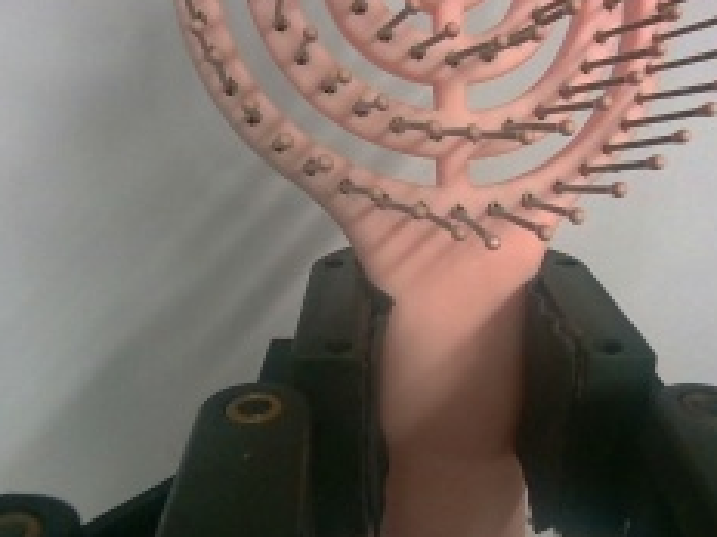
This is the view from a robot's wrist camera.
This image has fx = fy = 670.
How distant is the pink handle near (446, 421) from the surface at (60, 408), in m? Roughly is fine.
Around 0.11 m
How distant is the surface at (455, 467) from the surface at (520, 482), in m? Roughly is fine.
Around 0.01 m
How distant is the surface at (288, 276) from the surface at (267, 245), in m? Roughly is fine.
Around 0.01 m
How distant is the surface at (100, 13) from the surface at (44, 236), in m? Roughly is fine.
Around 0.06 m
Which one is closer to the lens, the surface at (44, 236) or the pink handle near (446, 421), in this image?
The pink handle near (446, 421)
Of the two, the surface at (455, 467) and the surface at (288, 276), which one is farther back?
The surface at (288, 276)
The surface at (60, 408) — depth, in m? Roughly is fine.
Around 0.16 m
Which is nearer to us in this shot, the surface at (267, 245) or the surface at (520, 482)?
The surface at (520, 482)
